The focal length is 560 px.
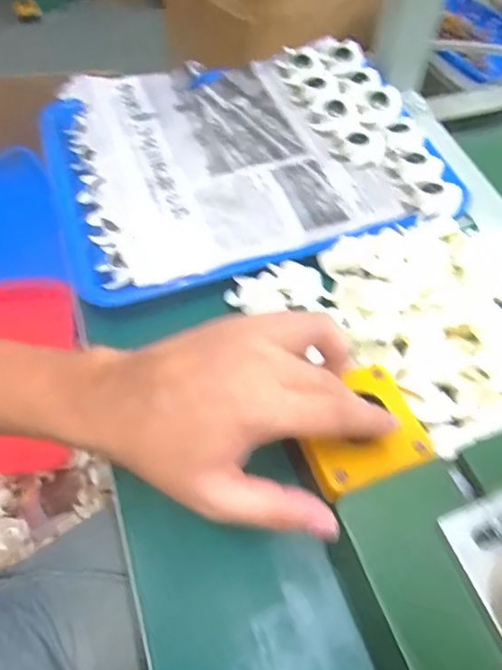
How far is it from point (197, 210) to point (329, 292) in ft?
0.423

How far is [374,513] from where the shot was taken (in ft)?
0.977

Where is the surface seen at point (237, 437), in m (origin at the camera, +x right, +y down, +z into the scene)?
(-0.006, 0.048, 0.265)

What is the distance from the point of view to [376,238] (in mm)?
427

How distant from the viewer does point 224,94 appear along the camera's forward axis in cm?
54.1

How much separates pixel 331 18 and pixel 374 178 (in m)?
1.189

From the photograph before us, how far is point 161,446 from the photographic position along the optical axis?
266mm

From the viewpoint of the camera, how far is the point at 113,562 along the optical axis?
0.498 meters

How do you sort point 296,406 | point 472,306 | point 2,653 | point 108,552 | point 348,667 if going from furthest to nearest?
point 108,552 → point 2,653 → point 472,306 → point 348,667 → point 296,406

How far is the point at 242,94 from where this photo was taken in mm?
543

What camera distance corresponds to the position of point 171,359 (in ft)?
0.931

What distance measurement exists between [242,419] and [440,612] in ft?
0.481

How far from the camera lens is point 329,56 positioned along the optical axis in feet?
1.828

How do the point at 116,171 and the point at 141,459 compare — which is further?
the point at 116,171

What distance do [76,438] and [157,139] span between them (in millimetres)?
327

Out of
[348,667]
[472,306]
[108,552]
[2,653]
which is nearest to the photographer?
[348,667]

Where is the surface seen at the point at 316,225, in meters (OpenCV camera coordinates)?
(0.054, -0.090, 0.454)

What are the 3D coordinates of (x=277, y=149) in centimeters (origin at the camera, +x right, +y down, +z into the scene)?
(2.4, -17.0, 50.6)

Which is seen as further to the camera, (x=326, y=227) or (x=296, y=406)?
(x=326, y=227)

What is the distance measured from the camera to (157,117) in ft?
1.701

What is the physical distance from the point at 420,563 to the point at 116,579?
30.2 cm

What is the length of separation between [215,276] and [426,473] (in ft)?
0.674

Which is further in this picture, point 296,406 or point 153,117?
point 153,117
